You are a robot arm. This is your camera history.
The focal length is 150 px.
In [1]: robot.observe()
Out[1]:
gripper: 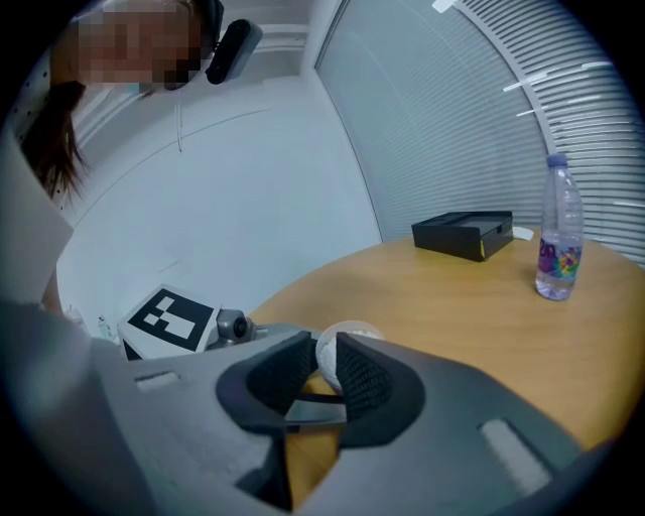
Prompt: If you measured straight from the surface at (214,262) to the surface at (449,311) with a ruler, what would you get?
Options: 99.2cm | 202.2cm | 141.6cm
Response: 141.6cm

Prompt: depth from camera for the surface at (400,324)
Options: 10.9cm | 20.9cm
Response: 20.9cm

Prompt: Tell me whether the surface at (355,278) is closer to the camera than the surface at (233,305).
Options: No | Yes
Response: Yes

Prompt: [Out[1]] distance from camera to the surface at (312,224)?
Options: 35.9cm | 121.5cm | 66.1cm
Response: 121.5cm

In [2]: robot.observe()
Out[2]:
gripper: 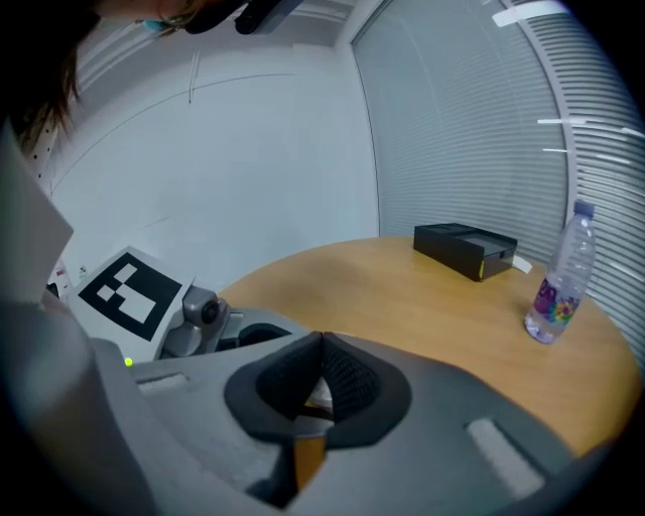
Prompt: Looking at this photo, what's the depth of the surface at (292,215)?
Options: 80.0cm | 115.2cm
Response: 115.2cm

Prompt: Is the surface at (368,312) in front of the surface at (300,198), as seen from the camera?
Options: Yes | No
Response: Yes

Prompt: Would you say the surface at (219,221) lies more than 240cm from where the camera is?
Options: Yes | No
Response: No

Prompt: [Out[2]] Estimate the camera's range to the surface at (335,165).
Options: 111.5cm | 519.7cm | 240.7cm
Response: 111.5cm

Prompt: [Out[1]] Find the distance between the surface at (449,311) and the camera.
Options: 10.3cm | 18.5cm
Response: 18.5cm

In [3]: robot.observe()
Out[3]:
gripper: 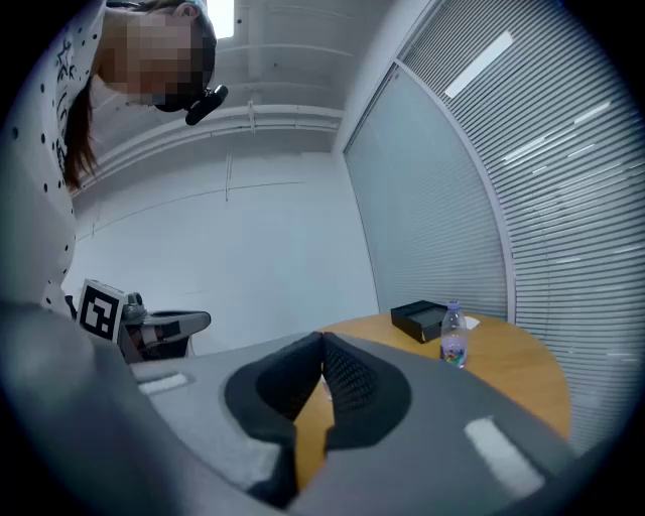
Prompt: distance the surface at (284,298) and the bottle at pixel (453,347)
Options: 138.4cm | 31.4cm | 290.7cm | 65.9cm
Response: 138.4cm

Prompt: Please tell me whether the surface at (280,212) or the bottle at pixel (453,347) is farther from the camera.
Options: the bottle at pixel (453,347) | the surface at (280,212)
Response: the surface at (280,212)

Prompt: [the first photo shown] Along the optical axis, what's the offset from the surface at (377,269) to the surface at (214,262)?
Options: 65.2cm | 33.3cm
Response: 65.2cm

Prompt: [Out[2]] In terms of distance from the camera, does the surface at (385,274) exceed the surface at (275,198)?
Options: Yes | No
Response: No

